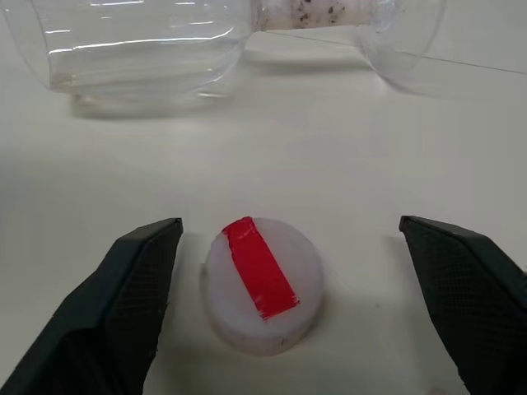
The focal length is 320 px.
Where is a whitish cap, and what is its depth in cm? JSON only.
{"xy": [263, 284], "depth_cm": 8.5}
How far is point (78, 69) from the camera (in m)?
0.15
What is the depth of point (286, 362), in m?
0.09
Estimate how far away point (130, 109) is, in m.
0.15
